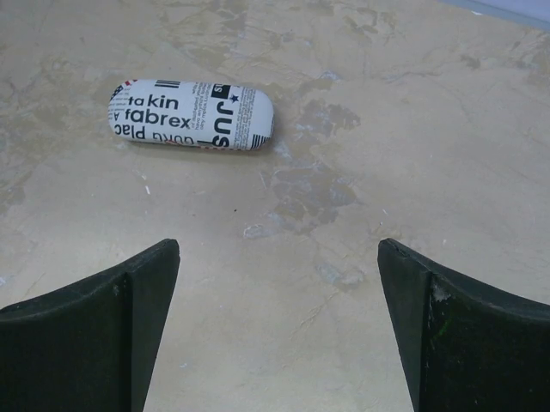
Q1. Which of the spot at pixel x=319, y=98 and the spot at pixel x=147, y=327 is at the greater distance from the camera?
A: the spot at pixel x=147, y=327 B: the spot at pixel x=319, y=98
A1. B

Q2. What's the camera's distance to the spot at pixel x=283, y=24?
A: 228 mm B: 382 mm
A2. B

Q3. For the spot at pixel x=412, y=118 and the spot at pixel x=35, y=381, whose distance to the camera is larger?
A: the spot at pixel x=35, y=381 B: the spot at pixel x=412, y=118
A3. B

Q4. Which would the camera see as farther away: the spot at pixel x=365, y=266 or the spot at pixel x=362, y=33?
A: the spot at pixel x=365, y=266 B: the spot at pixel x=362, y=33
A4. B

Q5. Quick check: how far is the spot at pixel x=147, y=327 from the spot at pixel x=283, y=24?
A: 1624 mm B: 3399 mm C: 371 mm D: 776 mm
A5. C

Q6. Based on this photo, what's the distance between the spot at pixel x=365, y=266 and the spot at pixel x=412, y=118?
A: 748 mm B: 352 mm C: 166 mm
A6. C

